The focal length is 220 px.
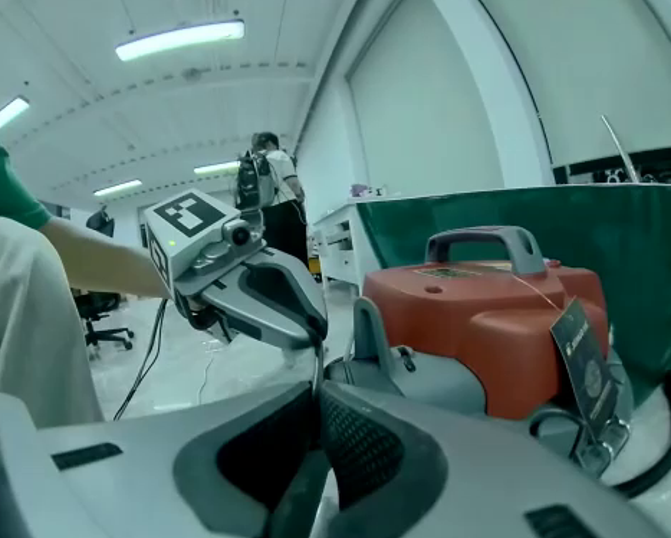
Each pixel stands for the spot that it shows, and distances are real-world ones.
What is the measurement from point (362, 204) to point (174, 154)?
15.192 feet

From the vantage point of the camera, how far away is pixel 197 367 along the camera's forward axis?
0.887 meters

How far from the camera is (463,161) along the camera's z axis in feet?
4.112

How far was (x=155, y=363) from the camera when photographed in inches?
36.52

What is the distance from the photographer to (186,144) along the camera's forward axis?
10.568ft

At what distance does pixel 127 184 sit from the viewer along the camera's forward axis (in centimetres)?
319.1

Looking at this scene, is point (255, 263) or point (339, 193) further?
point (339, 193)

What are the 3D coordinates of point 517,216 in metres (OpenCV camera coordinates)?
(0.392, -0.114, 0.389)

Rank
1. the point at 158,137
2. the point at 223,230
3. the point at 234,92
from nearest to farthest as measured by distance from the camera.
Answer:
the point at 223,230 < the point at 234,92 < the point at 158,137

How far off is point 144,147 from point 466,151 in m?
4.728

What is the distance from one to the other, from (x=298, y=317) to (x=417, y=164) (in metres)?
1.865

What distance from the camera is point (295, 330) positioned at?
15.6cm

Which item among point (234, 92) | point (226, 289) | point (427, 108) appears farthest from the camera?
point (234, 92)

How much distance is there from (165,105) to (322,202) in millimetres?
2772

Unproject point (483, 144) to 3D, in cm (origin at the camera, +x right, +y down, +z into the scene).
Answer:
(90.0, -75.0, 108.6)

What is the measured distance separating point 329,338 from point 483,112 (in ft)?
5.220

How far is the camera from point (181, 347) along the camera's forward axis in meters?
1.147

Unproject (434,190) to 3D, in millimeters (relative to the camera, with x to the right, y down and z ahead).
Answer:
(762, -599, 1550)

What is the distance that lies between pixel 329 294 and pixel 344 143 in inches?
69.34

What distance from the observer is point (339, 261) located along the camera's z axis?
1.887 meters

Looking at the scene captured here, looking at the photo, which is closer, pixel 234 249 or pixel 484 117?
pixel 234 249

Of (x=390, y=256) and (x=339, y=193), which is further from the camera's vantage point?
(x=339, y=193)

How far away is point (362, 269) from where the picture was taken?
1.605m
